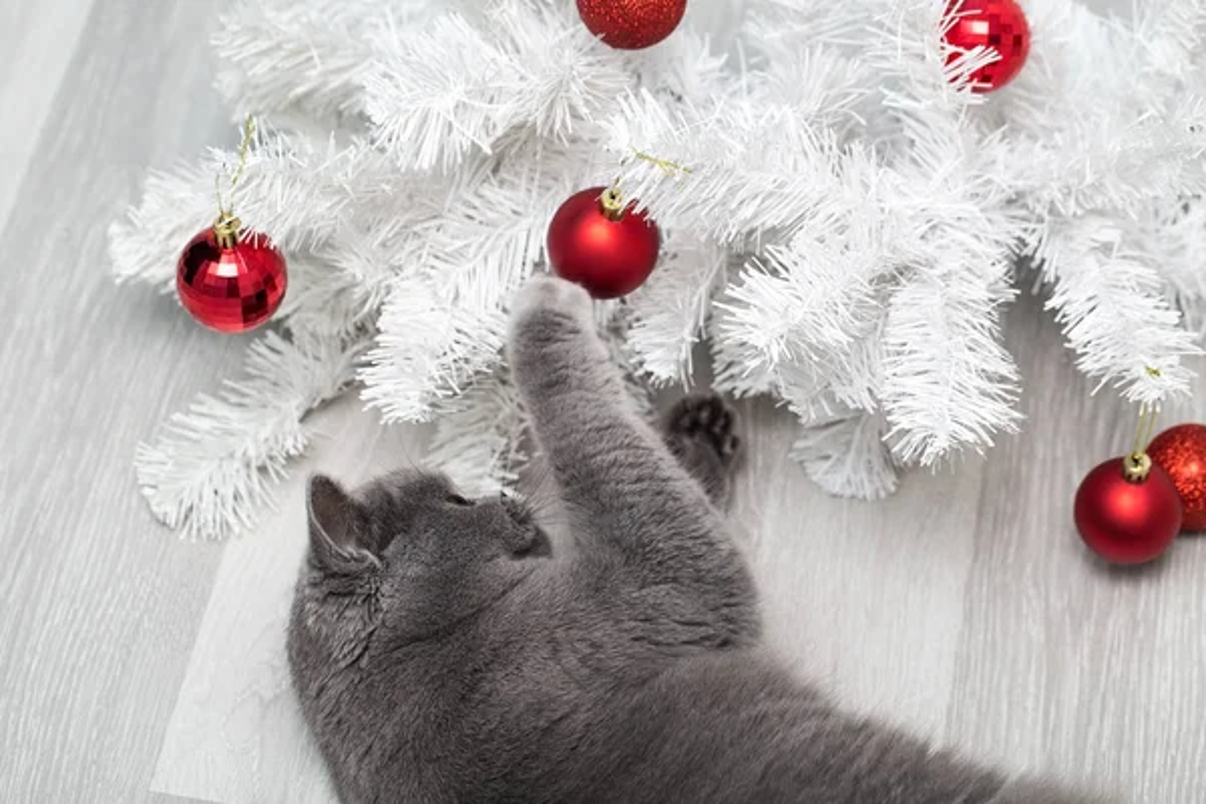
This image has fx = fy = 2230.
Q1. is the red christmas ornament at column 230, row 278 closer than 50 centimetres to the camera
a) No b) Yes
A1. a

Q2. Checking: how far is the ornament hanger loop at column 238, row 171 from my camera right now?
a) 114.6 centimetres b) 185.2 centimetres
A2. a

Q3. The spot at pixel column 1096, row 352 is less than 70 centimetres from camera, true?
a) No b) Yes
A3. a

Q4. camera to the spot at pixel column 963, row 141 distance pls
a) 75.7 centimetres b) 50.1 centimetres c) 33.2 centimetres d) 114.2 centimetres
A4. d

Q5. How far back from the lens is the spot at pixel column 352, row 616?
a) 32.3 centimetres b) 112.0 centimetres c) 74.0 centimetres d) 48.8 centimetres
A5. b

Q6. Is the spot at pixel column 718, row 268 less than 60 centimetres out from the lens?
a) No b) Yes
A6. a

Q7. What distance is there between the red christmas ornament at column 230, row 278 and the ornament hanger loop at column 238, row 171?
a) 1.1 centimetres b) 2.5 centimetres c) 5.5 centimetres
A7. c

